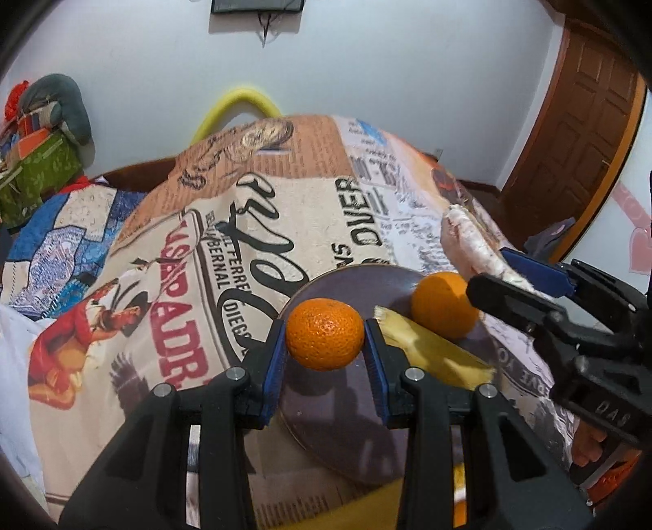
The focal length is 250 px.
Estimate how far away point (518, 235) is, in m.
1.508
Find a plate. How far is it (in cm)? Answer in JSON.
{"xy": [327, 409], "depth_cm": 14.9}
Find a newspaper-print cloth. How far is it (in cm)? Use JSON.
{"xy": [268, 205], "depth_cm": 29.2}
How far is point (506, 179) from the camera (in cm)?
171.3
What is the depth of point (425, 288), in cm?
19.4
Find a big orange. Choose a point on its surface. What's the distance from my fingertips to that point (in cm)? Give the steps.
Where the fingertips would meet: pixel (326, 328), depth ≈ 13.1 cm
Big orange: pixel (324, 332), depth ≈ 10.0 cm
Ahead = object depth - fingertip depth = 10.0 - 13.1 = -3.1 cm
Right of the fingertips ≈ -0.1 cm
Down from the fingertips ≈ -0.7 cm
Straight-line distance = √(ahead² + right² + down²) = √((-3.1)² + (-0.1)² + (-0.7)²) = 3.2 cm
